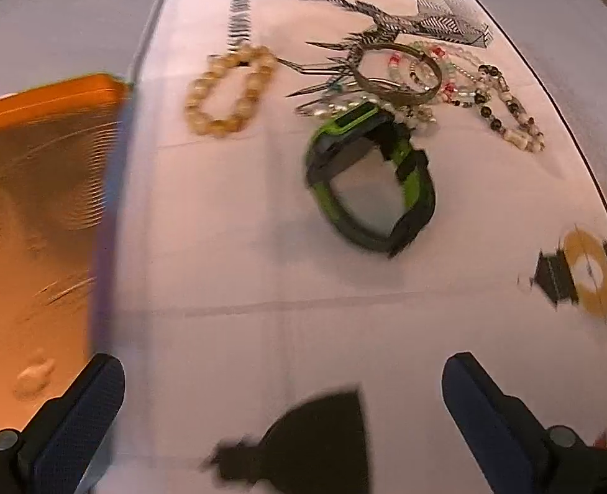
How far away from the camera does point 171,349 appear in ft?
0.512

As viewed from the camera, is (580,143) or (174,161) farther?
(580,143)

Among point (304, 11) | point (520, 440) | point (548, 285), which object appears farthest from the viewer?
point (304, 11)

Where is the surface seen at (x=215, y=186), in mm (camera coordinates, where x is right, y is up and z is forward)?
(-45, 31, 193)

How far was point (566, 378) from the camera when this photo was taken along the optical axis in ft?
0.519

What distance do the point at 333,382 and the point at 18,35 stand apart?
422 millimetres

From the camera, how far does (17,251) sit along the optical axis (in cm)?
16.8

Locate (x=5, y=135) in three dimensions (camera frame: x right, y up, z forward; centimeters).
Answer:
(-21.4, 8.0, 20.5)

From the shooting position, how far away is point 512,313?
17.2 cm

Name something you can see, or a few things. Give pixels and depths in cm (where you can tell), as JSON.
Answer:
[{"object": "watch", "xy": [370, 184], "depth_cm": 19.9}, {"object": "desk", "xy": [224, 259], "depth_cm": 17.6}, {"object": "amber bracelet", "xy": [230, 91]}, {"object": "bangle", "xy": [398, 75]}]

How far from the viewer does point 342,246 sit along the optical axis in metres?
0.182

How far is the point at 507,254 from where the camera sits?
0.187 meters

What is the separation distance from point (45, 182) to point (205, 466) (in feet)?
0.594

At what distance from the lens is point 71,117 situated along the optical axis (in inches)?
8.35

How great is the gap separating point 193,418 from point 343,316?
79mm

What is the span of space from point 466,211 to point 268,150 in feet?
0.375

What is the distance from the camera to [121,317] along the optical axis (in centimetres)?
16.0

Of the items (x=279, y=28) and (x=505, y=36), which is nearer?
(x=279, y=28)
